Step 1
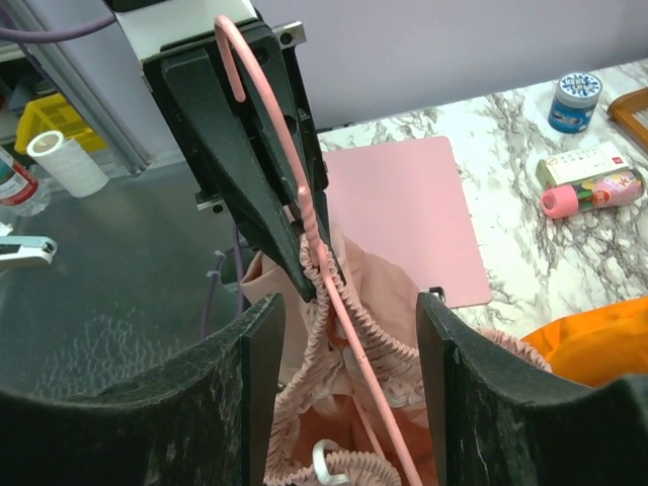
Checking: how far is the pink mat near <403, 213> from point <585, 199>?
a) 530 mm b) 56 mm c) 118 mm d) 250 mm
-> d
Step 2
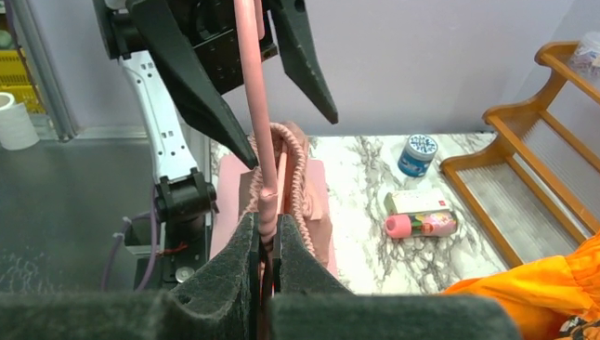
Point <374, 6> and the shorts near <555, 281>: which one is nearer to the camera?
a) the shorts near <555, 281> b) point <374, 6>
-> a
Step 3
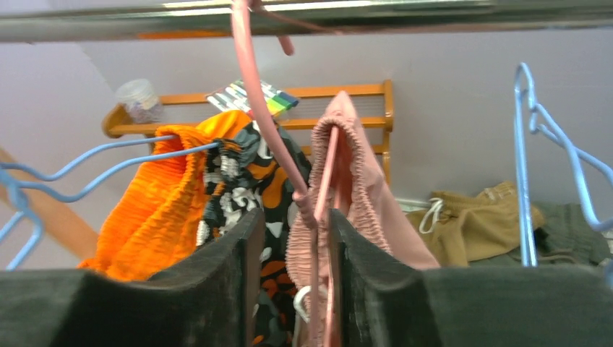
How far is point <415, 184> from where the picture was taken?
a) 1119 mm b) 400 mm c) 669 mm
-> c
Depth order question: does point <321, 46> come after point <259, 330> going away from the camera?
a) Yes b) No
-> a
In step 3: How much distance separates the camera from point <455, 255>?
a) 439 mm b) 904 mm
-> a
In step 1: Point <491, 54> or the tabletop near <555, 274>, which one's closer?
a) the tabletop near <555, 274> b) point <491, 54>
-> a
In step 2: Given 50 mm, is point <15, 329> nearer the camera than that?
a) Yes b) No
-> a
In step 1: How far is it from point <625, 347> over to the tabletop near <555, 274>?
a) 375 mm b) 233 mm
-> a
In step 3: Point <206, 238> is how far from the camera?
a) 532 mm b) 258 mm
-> b
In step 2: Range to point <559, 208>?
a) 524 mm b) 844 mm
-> b
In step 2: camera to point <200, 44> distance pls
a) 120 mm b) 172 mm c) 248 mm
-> c
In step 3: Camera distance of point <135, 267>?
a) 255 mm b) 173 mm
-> a
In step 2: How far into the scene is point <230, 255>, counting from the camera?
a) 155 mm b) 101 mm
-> b
